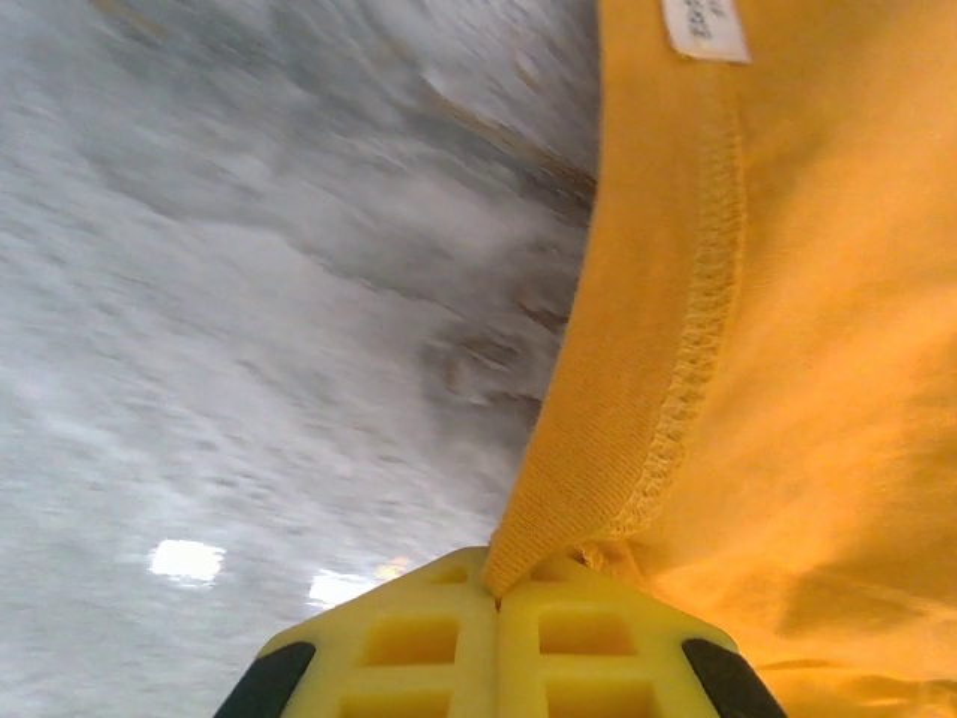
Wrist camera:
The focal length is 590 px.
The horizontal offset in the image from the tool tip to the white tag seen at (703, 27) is 49 millimetres to the right.
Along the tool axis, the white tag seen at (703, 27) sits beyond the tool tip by 89 millimetres.
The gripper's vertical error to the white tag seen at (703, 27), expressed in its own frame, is 83 millimetres up.
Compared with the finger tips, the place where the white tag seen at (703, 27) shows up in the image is higher.
